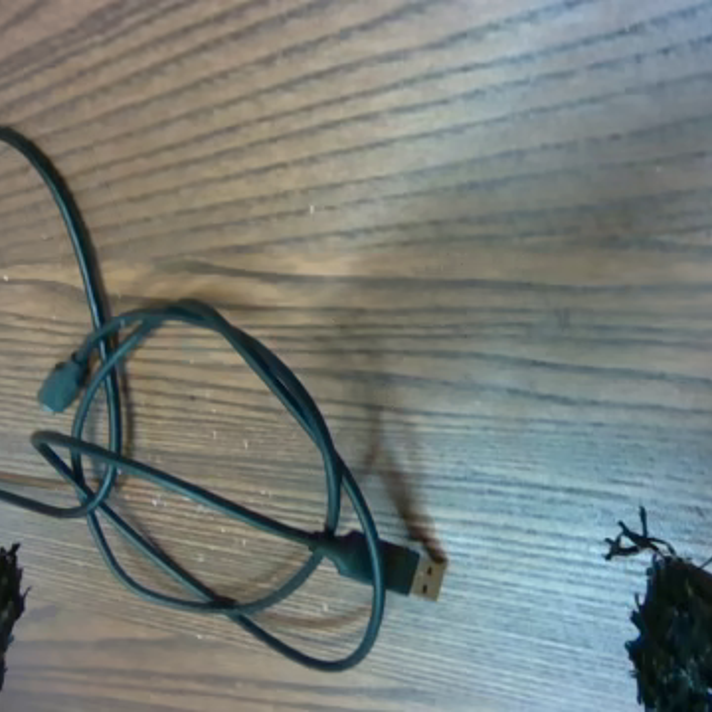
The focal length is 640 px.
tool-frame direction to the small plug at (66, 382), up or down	down
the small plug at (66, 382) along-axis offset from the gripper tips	146 mm
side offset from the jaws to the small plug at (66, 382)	104 mm to the left
